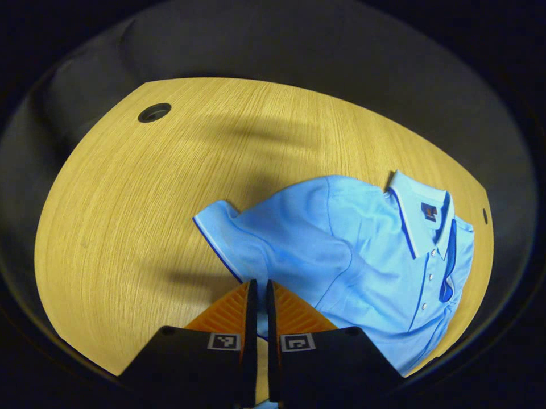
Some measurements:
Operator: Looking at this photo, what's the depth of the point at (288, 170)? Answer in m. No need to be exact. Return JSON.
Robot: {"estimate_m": 0.18}
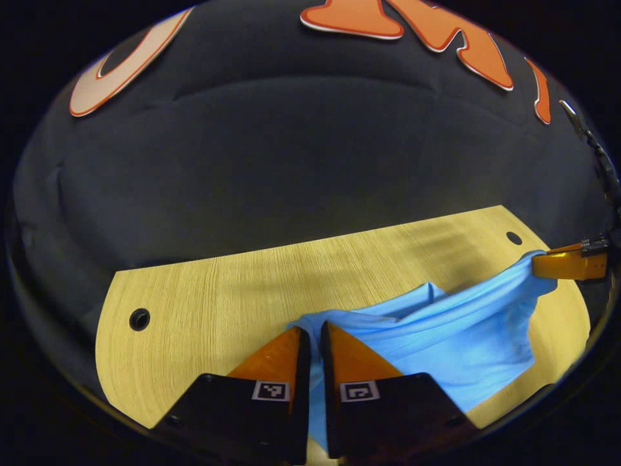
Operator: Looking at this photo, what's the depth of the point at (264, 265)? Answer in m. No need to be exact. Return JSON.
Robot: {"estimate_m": 0.35}
